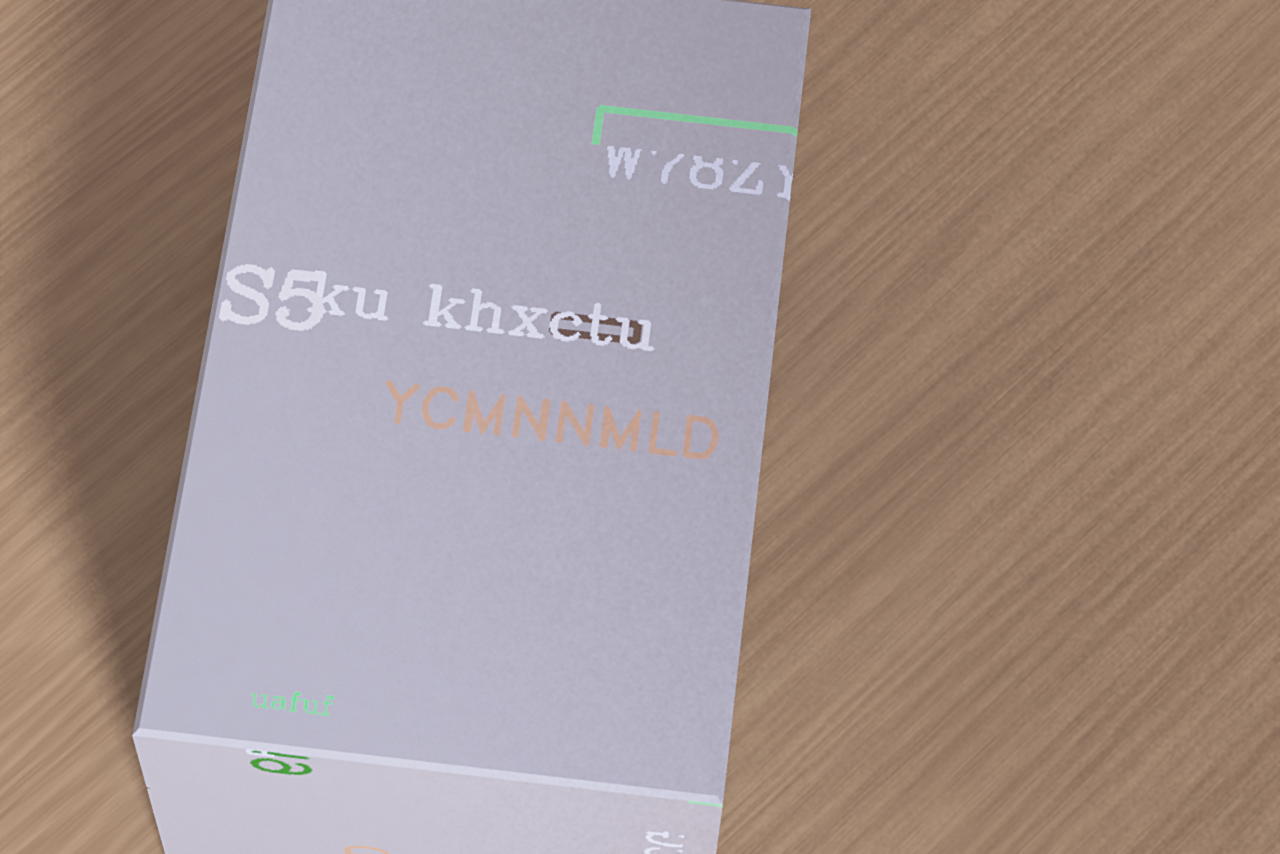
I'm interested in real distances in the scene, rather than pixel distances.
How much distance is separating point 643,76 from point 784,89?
19 mm

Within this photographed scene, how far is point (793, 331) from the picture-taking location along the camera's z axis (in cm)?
56.2

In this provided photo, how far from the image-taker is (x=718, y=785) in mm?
462

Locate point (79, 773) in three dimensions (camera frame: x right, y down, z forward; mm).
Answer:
(-80, 49, 529)

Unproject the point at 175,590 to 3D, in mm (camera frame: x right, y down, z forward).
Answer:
(-59, 21, 472)

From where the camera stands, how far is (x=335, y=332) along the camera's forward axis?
0.488 meters

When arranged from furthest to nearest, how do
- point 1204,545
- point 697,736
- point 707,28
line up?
point 1204,545 → point 707,28 → point 697,736

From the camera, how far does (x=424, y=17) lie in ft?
1.669

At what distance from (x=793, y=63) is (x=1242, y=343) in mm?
97

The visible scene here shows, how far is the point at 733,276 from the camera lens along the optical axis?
1.617 ft

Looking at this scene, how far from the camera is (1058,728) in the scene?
0.536 metres

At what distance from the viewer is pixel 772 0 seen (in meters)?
0.587

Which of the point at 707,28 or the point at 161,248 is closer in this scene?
the point at 707,28

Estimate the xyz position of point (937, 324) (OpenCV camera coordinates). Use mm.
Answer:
(45, -16, 563)

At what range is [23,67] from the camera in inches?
22.77

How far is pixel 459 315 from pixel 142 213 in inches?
3.78

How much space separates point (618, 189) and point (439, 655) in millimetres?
71

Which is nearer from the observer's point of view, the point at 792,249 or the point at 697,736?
the point at 697,736

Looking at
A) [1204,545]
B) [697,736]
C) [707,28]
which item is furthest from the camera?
[1204,545]

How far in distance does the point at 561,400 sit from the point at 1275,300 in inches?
5.35

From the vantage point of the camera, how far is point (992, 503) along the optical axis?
1.807ft

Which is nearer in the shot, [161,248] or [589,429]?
[589,429]
